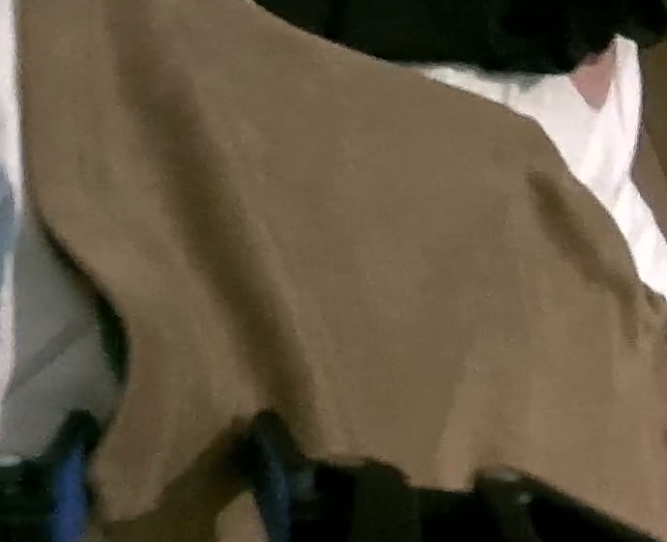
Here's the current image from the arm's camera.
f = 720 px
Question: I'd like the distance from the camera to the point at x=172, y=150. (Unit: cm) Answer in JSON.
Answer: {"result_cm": 17.4}

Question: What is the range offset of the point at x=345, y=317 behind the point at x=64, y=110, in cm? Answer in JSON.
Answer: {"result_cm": 4.1}

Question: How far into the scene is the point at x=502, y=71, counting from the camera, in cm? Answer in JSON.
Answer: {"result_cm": 29.4}

